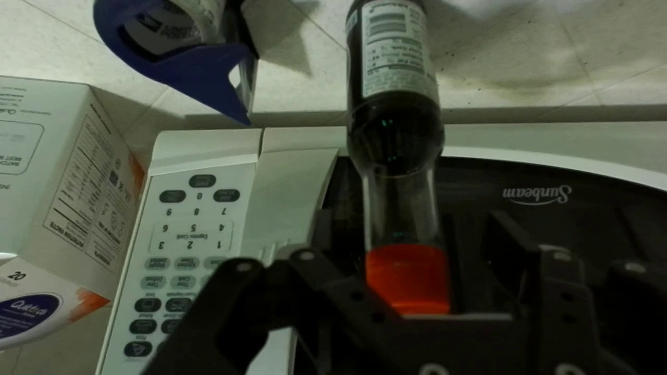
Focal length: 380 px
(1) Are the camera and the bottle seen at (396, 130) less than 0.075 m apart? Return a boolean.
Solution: False
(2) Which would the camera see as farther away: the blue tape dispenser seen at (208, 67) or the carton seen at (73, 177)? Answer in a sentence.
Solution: Comparing the blue tape dispenser seen at (208, 67) with the carton seen at (73, 177), the object at greater depth is the carton.
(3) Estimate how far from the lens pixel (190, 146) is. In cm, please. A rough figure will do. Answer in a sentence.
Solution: Pixel (190, 146) lies at roughly 29 cm from the camera.
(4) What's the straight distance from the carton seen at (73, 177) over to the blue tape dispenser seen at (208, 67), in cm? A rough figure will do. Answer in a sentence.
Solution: The carton seen at (73, 177) and the blue tape dispenser seen at (208, 67) sit about 15 cm from each other.
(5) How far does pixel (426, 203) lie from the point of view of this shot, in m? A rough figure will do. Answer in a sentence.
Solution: Relative to the camera, pixel (426, 203) sits at a depth of 0.16 m.
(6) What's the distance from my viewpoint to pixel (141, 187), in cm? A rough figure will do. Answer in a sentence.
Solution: From the lens, pixel (141, 187) is about 40 cm away.
